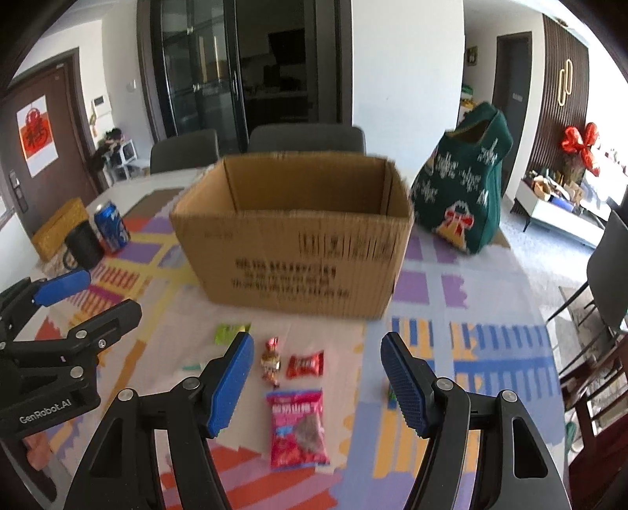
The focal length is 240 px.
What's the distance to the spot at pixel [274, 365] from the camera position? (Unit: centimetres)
The camera is 23.5 cm from the spot at pixel [274, 365].
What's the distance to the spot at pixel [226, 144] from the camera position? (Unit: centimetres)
The camera is 153.0 cm from the spot at pixel [226, 144].
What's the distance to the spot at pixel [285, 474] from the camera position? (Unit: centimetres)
The camera is 16.5 cm from the spot at pixel [285, 474].
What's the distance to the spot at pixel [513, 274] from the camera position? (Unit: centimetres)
The camera is 32.4 cm from the spot at pixel [513, 274].
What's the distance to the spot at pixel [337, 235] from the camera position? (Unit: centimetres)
The camera is 19.5 cm from the spot at pixel [337, 235].
